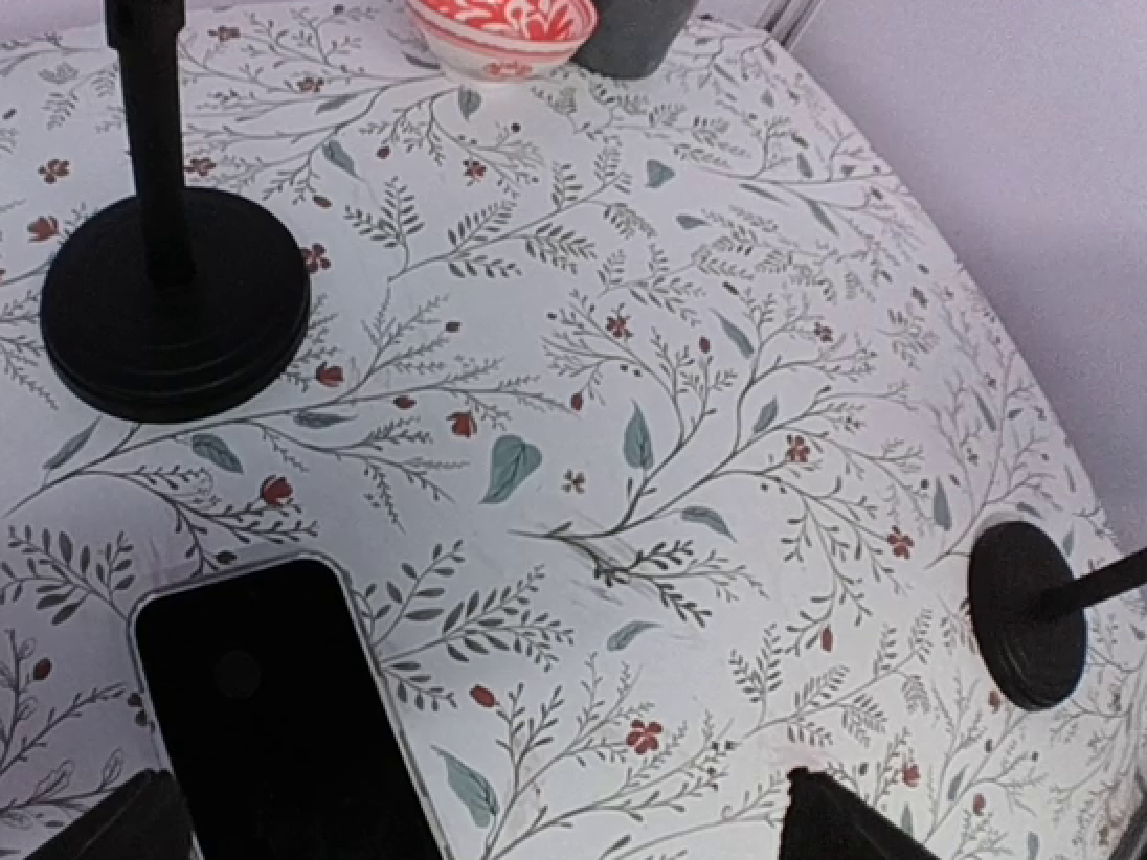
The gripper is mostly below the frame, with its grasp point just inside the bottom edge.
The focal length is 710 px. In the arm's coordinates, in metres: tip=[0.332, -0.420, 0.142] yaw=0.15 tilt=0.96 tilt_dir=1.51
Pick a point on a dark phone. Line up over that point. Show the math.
Dark phone: at (321, 848)
Where the gripper would land: (366, 811)
Gap right in the image ≈ -0.013 m
Gap up in the image ≈ -0.013 m
Image right, in the arm's axes = (cos(yaw), sin(yaw)) = (cos(0.15), sin(0.15)) = (0.989, 0.149)
Image up, in the arm's axes = (-sin(yaw), cos(yaw)) = (-0.149, 0.989)
Move = gap right × image right + gap up × image up = -0.013 × (0.989, 0.149) + (-0.013) × (-0.149, 0.989) = (-0.011, -0.015) m
Target = tip + move = (0.332, -0.420) + (-0.011, -0.015) = (0.321, -0.435) m
Length of the move = √((-0.011)² + (-0.015)²) = 0.019 m
Lined up to begin with (within 0.02 m)? 0.019 < 0.02, so yes
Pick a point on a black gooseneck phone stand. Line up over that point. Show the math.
Black gooseneck phone stand: at (176, 293)
Where the gripper would land: (366, 811)
Gap right in the image ≈ -0.088 m
Gap up in the image ≈ 0.176 m
Image right, in the arm's axes = (cos(yaw), sin(yaw)) = (cos(0.15), sin(0.15)) = (0.989, 0.149)
Image up, in the arm's axes = (-sin(yaw), cos(yaw)) = (-0.149, 0.989)
Move = gap right × image right + gap up × image up = -0.088 × (0.989, 0.149) + 0.176 × (-0.149, 0.989) = (-0.113, 0.161) m
Target = tip + move = (0.332, -0.420) + (-0.113, 0.161) = (0.219, -0.259) m
Length of the move = √((-0.113)² + 0.161²) = 0.197 m
Lined up to begin with (within 0.02 m)? 0.197 ≥ 0.02, so no
